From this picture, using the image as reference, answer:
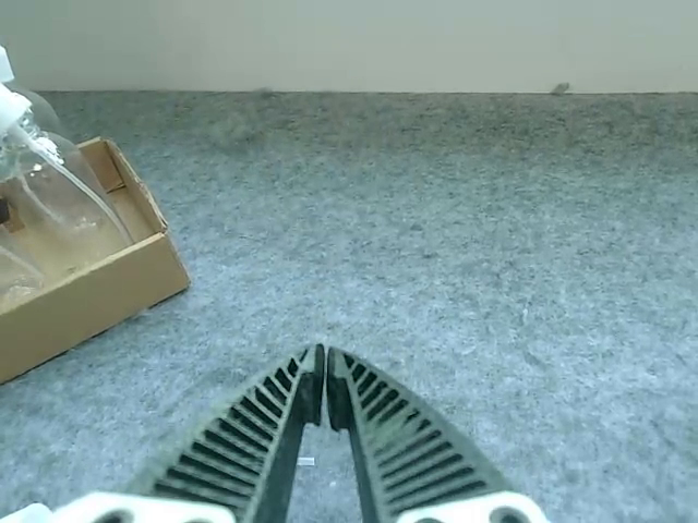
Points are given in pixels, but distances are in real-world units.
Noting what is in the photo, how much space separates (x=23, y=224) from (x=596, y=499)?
385mm

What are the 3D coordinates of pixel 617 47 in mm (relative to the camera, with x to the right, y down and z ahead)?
(194, -163, 372)

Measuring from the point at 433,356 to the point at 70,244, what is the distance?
255mm

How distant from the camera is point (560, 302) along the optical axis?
250 mm

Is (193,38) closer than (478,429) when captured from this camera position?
No

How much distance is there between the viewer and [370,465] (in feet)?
0.28

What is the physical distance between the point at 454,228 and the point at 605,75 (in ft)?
0.67

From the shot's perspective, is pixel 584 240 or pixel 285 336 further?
pixel 584 240

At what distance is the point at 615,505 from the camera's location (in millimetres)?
180

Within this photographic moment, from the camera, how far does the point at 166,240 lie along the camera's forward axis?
0.26 metres

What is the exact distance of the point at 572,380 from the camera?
0.715ft

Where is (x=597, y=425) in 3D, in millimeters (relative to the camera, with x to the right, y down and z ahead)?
(97, 67, 202)

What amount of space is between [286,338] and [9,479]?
0.14 meters

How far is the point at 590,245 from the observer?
0.28 meters

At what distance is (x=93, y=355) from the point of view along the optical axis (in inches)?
10.26

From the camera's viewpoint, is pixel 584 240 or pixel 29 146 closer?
pixel 29 146

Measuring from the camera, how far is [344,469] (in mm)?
202
